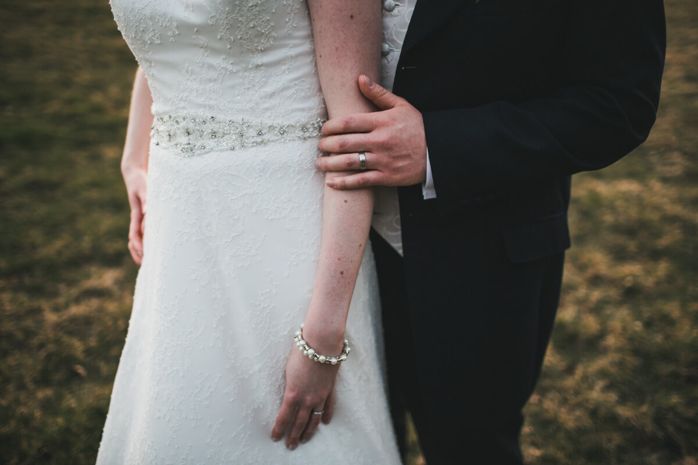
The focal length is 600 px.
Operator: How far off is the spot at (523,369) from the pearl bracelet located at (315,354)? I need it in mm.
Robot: 356
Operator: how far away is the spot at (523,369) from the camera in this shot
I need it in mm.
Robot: 952
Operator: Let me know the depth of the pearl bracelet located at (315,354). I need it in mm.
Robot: 802
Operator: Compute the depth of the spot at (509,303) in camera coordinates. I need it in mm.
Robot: 906
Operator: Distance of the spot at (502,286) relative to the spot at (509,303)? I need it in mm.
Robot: 30
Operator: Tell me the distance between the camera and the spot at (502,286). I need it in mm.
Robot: 898
